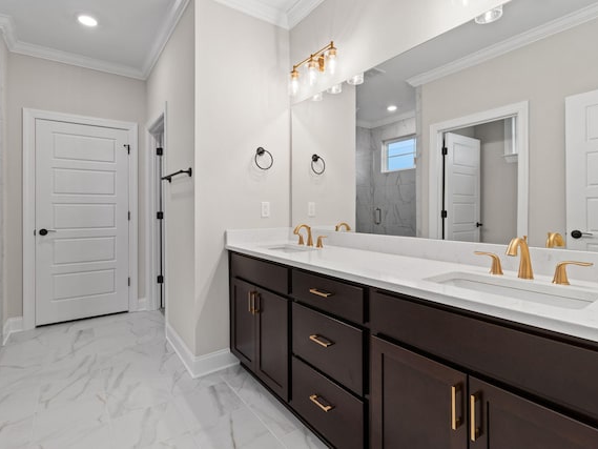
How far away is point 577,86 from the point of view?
119 centimetres

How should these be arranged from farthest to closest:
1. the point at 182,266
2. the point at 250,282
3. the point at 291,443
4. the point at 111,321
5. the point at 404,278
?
the point at 111,321, the point at 182,266, the point at 250,282, the point at 291,443, the point at 404,278

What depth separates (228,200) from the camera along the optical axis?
2323 millimetres

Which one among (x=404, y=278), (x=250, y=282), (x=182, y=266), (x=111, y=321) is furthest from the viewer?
(x=111, y=321)

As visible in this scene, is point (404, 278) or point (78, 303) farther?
point (78, 303)

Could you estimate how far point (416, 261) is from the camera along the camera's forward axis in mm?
1651

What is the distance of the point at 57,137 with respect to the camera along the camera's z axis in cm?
316

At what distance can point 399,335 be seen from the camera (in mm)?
1125

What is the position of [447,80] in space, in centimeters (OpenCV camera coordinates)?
(72, -70, 162)

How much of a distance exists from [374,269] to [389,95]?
3.60 feet

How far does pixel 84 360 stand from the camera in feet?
8.01

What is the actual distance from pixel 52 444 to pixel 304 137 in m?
2.33

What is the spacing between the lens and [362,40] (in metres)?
2.03

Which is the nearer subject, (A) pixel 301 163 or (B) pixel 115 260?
(A) pixel 301 163

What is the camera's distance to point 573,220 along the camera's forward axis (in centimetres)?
123

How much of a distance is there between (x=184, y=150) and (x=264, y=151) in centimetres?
58

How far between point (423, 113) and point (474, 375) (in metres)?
1.31

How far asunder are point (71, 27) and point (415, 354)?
3.51 metres

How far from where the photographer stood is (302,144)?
2.54 m

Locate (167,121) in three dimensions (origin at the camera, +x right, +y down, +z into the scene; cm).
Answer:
(-112, -88, 278)

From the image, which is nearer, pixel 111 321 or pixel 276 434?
pixel 276 434

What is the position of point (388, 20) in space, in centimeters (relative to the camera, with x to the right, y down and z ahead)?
(51, -116, 187)

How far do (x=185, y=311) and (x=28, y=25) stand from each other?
8.91 feet
